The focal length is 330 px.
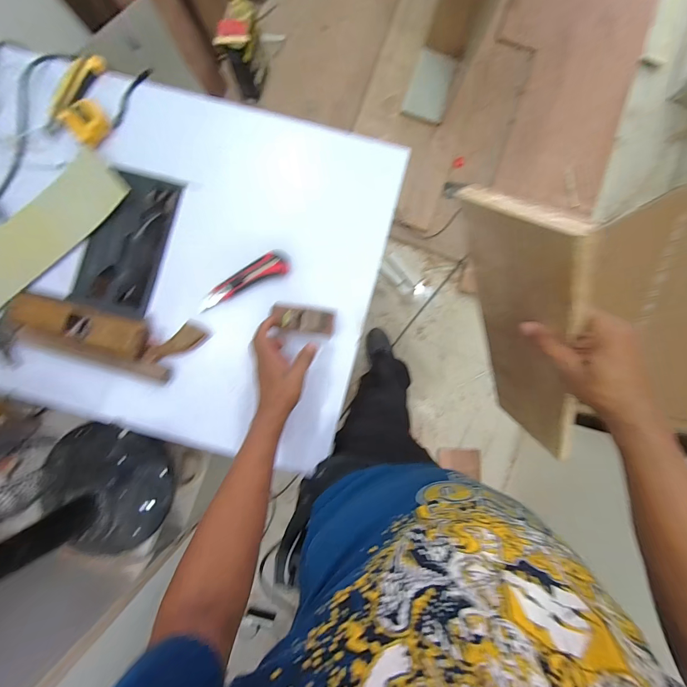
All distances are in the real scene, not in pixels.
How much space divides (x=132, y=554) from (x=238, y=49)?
1.55m

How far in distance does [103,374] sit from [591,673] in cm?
70.5

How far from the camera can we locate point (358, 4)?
1.40 meters

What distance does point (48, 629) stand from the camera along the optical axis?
62.4 centimetres

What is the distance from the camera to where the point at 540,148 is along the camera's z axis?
1405 mm

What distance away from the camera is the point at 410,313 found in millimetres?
1450

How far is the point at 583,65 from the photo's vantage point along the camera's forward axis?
4.643ft

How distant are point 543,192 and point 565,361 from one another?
4.512ft

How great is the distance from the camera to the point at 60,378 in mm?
607

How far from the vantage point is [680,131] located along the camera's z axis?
1388 millimetres

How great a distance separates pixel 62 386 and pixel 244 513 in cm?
46.9

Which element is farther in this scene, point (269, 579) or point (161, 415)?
point (161, 415)

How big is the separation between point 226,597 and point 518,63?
2.03 meters

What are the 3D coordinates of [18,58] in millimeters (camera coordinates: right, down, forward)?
(-629, -550, 637)

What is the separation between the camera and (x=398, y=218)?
4.601ft

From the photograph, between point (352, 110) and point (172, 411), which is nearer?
point (172, 411)

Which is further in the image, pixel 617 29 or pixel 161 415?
pixel 617 29

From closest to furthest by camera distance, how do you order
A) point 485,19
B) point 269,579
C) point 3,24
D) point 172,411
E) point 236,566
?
point 236,566 → point 269,579 → point 172,411 → point 3,24 → point 485,19

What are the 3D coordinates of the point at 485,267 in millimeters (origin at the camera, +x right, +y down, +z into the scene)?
(178, -96, 415)

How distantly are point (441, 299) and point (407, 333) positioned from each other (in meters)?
0.20

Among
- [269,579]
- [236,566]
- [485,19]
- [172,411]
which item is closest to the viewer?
[236,566]

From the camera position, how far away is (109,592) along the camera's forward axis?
0.73 meters

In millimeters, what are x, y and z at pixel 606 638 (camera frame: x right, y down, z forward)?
(164, 184, 206)
